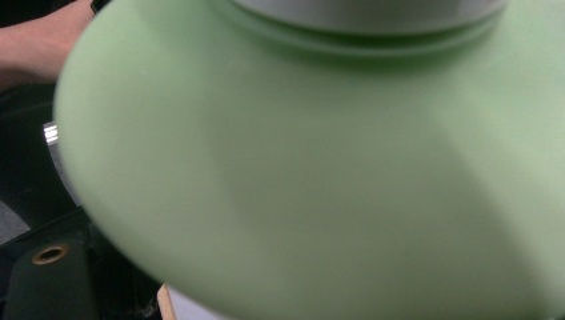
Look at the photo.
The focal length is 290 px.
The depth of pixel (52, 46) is 24.1 centimeters.
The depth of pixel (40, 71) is 24.8 centimeters.
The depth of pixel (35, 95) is 28.9 centimeters.
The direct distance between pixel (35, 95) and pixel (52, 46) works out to 8.0 centimeters.
